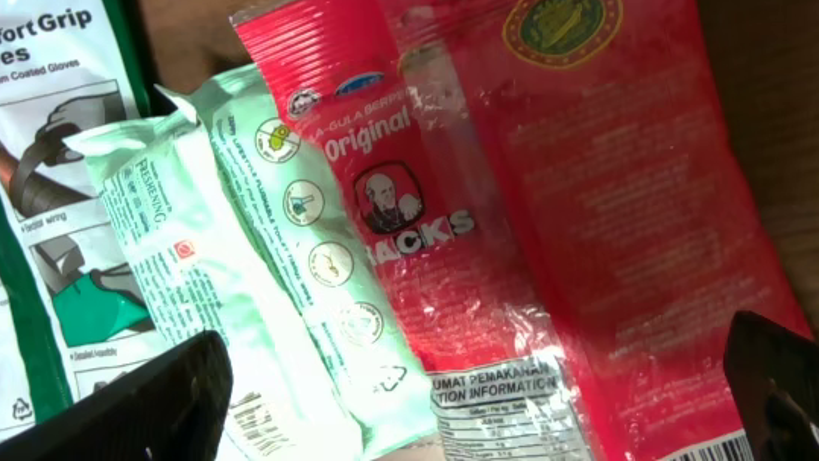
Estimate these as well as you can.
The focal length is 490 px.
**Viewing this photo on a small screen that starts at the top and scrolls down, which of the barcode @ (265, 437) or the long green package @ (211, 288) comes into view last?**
the barcode

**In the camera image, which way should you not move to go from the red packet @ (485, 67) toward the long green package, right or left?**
right

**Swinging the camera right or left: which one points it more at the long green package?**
left

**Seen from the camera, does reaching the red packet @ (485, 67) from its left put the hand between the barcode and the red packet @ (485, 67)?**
yes

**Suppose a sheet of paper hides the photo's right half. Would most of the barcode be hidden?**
no

